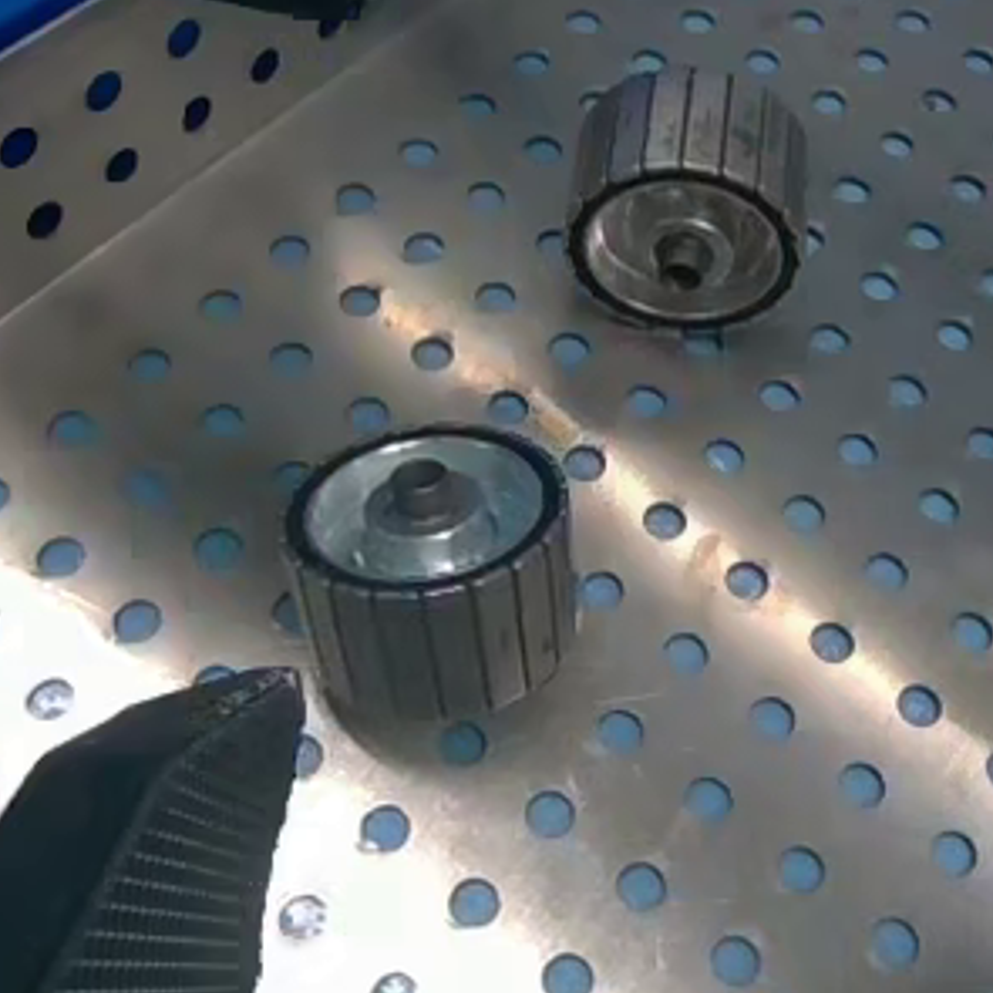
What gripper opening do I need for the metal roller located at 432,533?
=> 3.7 centimeters
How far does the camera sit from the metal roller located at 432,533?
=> 17.7 centimeters
